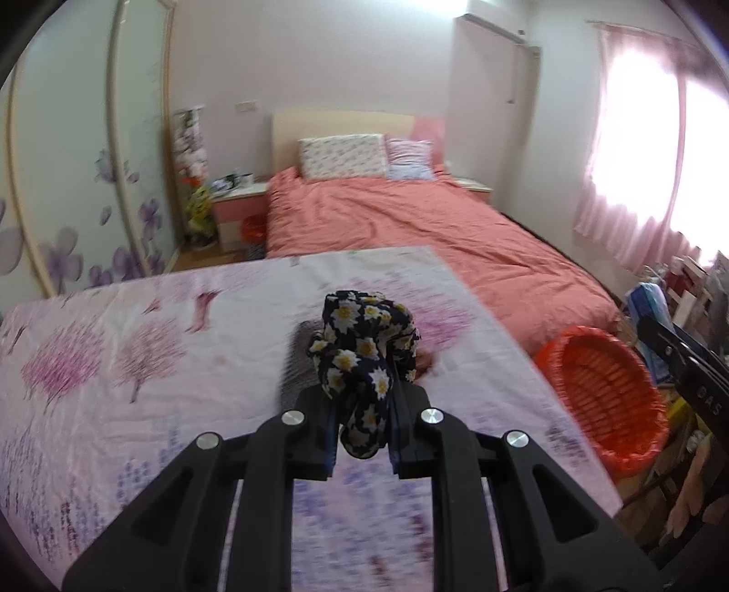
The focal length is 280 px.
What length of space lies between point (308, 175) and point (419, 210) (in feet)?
2.805

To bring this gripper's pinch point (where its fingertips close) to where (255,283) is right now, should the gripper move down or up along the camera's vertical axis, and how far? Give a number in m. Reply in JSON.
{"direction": "up", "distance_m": 0.058}

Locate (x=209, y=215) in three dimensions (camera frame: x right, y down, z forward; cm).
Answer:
(-120.9, -64.1, 189.5)

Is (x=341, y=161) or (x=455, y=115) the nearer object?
(x=341, y=161)

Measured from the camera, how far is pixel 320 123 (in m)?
1.853

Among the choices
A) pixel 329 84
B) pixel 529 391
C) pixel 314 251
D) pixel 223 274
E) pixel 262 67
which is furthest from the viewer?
pixel 329 84

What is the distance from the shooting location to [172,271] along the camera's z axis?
173.8 cm

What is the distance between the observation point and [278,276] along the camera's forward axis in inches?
17.83

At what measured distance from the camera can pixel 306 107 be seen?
1811 mm

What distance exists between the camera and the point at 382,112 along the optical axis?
1996 millimetres

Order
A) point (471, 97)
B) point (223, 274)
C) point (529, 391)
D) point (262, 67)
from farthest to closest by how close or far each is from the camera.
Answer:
point (471, 97), point (262, 67), point (223, 274), point (529, 391)

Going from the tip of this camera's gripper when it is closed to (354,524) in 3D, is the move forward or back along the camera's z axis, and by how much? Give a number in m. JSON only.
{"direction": "forward", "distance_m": 0.043}

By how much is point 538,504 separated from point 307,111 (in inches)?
91.68

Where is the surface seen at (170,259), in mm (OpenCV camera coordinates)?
(-1478, -291, 1759)

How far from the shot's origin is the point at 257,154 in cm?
191.7

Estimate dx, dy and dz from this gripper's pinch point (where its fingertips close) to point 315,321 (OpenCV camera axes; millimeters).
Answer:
(-64, -3, 239)

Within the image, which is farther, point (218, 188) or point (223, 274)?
point (218, 188)

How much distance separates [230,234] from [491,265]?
174.8 centimetres

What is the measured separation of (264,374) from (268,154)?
2165mm

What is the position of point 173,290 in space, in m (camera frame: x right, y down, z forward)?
(-0.326, -0.011, 0.402)

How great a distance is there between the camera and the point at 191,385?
265 millimetres

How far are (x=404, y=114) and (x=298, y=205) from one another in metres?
1.445

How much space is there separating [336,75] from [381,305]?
93.83 inches

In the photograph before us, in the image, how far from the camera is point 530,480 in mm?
49

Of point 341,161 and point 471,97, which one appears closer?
point 341,161

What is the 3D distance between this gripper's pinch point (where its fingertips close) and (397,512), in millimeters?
158

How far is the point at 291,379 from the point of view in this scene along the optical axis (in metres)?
0.292
